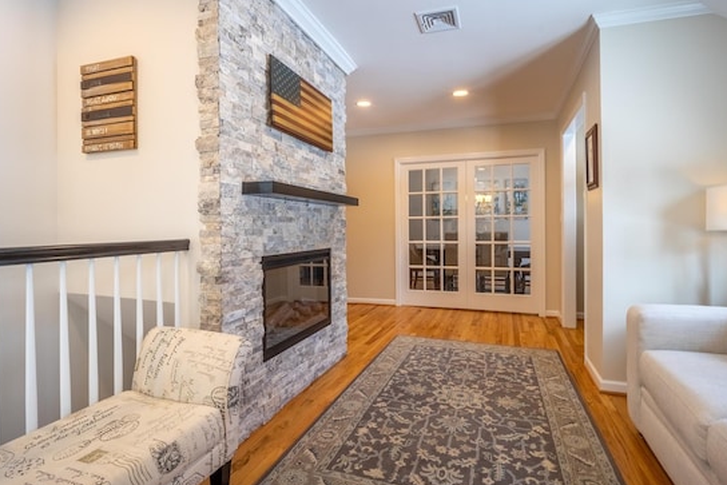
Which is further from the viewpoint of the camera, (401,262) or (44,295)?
(401,262)

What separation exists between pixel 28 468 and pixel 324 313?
1.84 meters

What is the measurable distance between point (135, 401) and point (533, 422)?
6.39 feet

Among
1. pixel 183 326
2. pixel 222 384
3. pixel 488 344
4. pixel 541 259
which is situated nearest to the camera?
pixel 222 384

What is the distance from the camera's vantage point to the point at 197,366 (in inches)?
56.1

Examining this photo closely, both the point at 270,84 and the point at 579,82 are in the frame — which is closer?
the point at 270,84

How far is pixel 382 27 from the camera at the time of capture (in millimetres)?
2453

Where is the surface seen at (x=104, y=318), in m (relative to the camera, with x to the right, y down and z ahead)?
(-1.60, 0.47, 2.30)

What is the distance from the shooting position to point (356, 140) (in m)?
5.14

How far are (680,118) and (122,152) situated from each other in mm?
3379

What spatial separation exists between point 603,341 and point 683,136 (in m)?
1.40

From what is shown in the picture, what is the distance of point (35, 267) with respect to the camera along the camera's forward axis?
7.25 ft

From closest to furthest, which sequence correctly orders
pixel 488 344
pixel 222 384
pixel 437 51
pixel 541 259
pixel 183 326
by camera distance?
pixel 222 384
pixel 183 326
pixel 437 51
pixel 488 344
pixel 541 259

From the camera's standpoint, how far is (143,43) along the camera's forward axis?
78.0 inches

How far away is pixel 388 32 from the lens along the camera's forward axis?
2515 mm

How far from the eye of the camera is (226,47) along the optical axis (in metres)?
1.81

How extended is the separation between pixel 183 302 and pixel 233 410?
746mm

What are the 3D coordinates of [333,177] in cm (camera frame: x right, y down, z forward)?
(-23, -53, 286)

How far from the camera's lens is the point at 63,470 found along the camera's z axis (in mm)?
1013

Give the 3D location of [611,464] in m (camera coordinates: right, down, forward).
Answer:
(1.13, 1.01, 1.60)

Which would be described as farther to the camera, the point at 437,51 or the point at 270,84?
the point at 437,51

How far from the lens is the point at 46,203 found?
7.26 feet

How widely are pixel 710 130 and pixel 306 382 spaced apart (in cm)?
308
